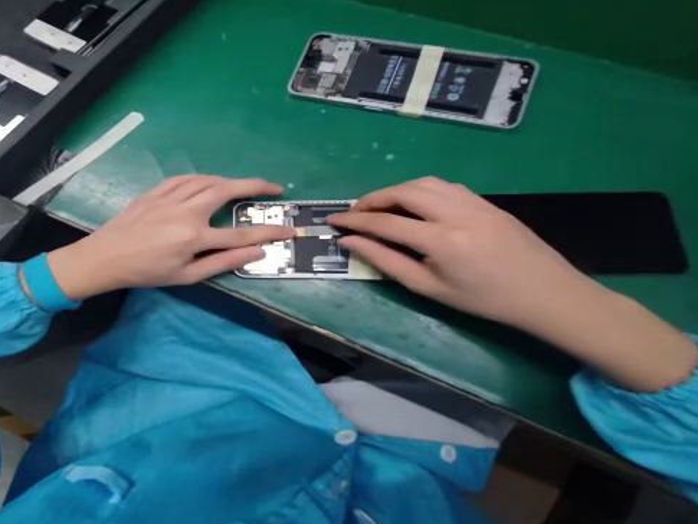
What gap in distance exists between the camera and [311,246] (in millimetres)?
343

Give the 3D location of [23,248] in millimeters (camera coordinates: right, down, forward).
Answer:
(-276, -11, 329)

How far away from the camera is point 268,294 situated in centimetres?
34.1

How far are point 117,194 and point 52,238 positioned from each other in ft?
0.270

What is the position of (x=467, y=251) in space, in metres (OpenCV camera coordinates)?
(0.057, -0.009, 0.285)

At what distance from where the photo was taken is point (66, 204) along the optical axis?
31.4 cm

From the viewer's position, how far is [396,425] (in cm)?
54.6

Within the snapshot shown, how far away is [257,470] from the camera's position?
32.4 cm

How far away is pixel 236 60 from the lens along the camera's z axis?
0.361m

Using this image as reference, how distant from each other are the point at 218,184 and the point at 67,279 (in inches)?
5.37

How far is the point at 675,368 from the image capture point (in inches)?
12.18

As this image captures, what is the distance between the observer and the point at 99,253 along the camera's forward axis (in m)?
0.274

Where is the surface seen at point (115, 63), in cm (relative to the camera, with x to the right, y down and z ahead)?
(-19.2, -23.4, 33.6)

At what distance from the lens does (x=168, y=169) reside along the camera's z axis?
335mm
